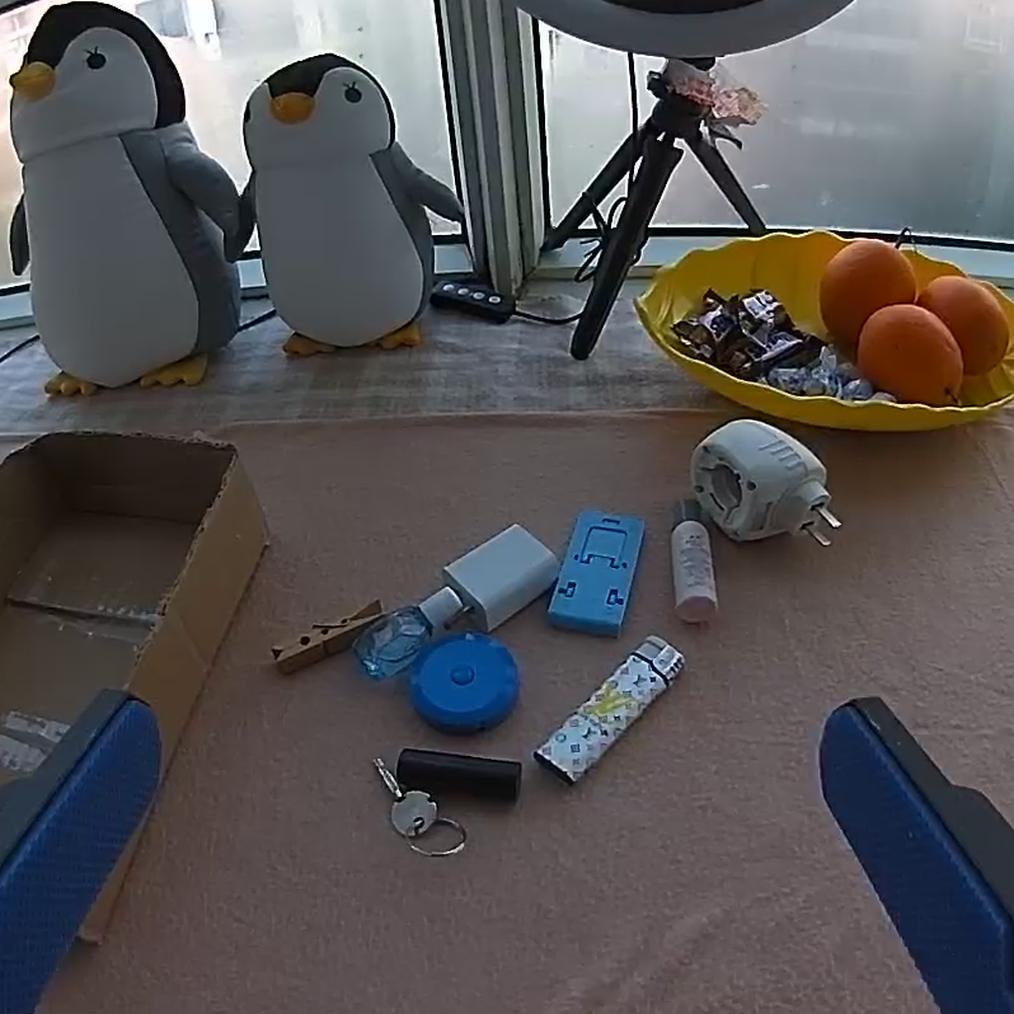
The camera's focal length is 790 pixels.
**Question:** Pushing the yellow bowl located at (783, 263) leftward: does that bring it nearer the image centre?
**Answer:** Yes.

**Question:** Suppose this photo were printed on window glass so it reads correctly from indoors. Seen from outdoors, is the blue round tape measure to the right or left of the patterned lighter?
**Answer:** Right.

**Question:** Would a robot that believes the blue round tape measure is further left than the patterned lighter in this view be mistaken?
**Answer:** No.

